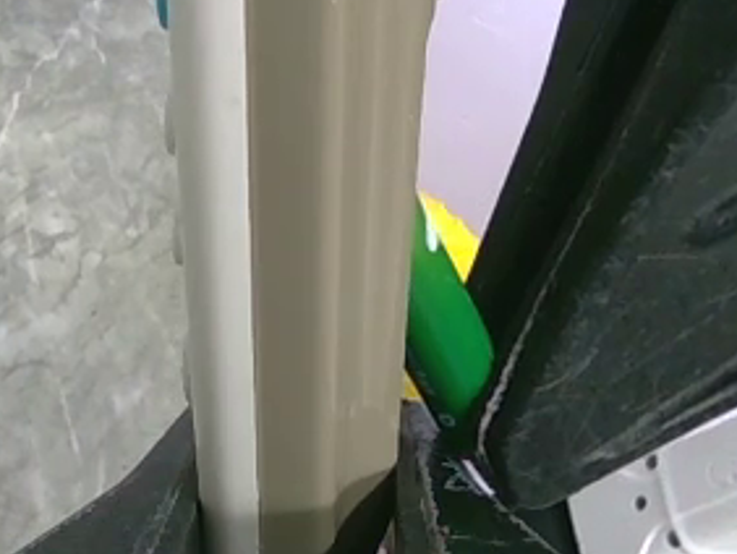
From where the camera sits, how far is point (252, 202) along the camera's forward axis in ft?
0.275

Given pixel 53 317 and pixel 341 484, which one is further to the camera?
pixel 53 317

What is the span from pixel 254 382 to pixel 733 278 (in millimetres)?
54

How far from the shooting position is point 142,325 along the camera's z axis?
45.6cm

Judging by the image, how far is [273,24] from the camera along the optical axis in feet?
0.250

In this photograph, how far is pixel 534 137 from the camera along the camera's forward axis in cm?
12.1

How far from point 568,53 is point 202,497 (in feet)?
0.214

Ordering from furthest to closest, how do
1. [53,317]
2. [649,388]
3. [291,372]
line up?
[53,317]
[649,388]
[291,372]

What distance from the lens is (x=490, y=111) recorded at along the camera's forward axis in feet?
2.499

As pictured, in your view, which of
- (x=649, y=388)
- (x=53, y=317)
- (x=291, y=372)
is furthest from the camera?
(x=53, y=317)

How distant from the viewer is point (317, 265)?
8.7 centimetres

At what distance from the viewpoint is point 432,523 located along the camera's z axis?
0.316 ft

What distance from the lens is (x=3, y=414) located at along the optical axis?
13.99 inches

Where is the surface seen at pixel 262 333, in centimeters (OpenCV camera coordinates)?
(-0.9, 0.5, 9.1)

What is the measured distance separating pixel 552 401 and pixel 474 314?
15 millimetres

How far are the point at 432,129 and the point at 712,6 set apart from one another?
2.229 ft

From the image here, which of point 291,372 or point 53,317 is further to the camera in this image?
point 53,317

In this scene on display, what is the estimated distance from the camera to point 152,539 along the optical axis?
91 millimetres

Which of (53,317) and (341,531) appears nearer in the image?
(341,531)

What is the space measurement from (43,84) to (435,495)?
1.279 feet

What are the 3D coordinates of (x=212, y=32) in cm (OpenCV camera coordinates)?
(-1.2, -1.8, 7.7)

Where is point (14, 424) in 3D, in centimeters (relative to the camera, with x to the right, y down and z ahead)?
(-12.5, 5.2, 35.7)

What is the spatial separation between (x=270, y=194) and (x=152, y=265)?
409 millimetres
